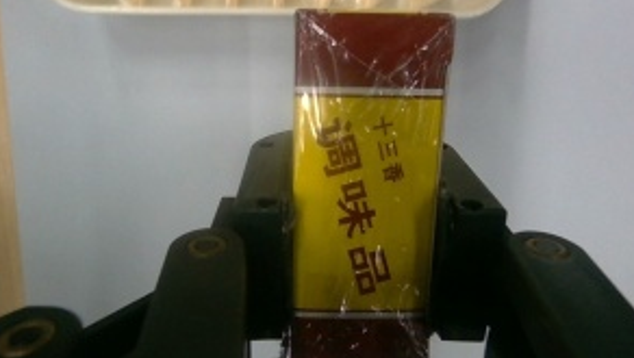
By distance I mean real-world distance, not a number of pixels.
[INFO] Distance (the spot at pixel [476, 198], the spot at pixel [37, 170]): 10.5 inches.
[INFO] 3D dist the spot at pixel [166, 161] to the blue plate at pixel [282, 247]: Not visible.
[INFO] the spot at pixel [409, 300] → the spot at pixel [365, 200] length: 0.8 inches.
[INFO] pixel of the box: [370, 189]
